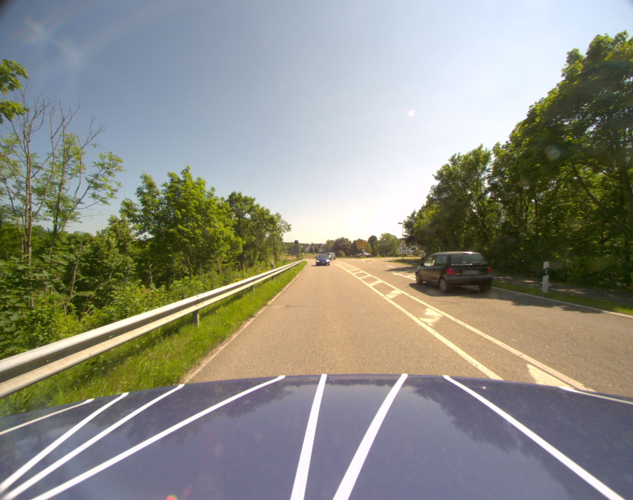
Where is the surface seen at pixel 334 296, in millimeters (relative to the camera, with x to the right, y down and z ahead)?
(690, 1733, 8793)

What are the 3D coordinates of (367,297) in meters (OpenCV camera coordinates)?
(1.82, 1.69, 8.25)

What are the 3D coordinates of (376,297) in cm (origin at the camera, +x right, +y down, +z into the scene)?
(215, 168, 828)

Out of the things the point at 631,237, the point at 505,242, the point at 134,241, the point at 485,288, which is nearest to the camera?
the point at 485,288

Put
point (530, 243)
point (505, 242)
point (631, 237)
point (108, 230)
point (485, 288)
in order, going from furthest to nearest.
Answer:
point (505, 242) > point (530, 243) > point (108, 230) > point (631, 237) > point (485, 288)

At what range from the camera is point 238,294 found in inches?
281

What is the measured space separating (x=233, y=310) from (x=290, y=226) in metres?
37.7

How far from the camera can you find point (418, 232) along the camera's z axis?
3998 cm

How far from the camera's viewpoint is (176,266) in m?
16.8

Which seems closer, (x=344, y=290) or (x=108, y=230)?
(x=344, y=290)

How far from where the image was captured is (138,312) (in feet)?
22.9

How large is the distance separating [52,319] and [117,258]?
942 centimetres

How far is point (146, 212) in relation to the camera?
1618 cm

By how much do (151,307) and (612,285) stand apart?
747 inches

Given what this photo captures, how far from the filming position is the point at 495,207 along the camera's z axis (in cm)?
2163

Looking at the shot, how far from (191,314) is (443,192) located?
2241 cm

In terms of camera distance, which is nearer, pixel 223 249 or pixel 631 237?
pixel 631 237

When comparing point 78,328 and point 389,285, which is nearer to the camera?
point 78,328

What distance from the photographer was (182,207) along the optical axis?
16.2 m

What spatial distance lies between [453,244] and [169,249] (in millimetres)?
28737

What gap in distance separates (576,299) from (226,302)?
1087 centimetres

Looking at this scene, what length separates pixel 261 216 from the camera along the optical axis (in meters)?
29.0

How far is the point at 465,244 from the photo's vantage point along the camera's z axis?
24.0m
